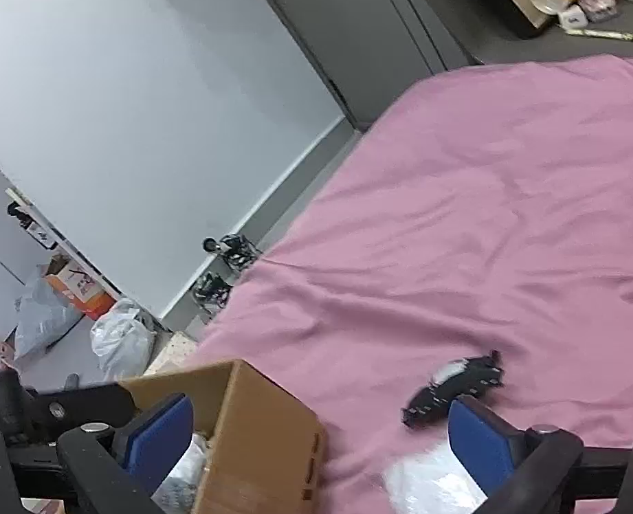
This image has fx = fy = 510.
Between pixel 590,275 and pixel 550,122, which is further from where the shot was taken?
pixel 550,122
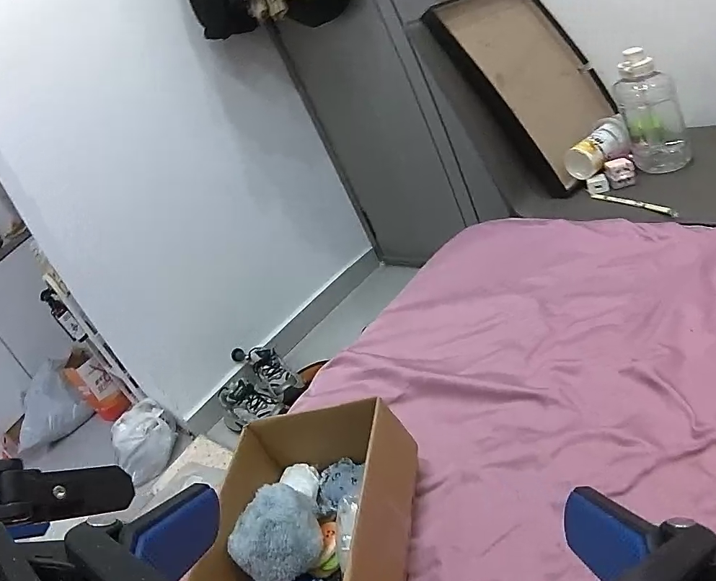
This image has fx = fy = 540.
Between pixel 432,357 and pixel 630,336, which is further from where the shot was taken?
pixel 432,357
